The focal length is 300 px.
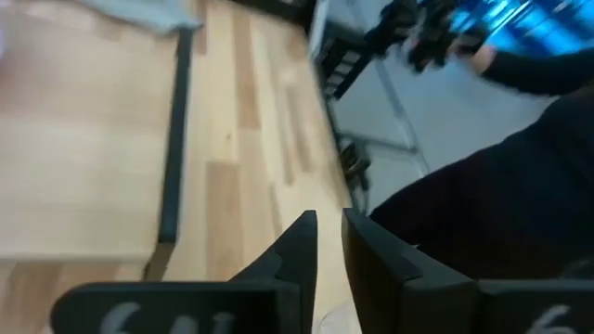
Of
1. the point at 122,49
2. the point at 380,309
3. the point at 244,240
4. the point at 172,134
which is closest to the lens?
the point at 380,309

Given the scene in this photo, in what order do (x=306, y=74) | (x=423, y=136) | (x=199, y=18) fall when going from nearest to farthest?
(x=199, y=18)
(x=306, y=74)
(x=423, y=136)

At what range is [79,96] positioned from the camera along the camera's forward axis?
21.8cm

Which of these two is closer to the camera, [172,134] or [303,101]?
[172,134]

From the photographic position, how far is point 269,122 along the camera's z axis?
1.707 feet

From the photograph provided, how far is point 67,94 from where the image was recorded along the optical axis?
0.705 ft

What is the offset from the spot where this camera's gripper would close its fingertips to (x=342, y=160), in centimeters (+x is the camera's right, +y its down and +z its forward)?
(6.6, -3.5, 42.3)

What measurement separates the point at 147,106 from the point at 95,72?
47 millimetres

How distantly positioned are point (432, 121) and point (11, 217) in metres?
3.150

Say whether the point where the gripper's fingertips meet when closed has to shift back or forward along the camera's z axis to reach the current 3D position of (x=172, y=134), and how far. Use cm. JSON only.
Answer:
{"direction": "forward", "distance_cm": 9.0}

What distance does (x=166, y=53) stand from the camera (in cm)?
48.9

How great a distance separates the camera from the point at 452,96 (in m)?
3.506

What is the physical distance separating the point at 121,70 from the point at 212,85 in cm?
26.0

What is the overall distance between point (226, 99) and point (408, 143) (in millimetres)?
2237

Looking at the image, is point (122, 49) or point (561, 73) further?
point (561, 73)

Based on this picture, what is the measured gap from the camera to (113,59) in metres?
0.250

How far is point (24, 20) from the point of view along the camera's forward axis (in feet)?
0.756

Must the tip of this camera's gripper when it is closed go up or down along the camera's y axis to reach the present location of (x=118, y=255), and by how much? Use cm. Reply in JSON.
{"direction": "down", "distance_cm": 3.2}

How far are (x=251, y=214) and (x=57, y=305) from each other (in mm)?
373

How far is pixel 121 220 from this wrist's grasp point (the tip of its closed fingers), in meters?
0.145

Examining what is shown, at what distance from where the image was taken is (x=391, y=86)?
289.6cm

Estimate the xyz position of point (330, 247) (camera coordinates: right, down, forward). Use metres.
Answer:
(0.045, 0.112, 0.438)

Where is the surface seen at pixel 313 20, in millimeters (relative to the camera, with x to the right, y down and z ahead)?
(32, -363, 727)

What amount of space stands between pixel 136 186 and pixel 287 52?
551mm

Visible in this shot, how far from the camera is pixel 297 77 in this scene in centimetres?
63.6

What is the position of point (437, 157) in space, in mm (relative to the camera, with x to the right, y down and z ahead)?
(1190, -112, 2590)

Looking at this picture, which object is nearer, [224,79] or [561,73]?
[224,79]
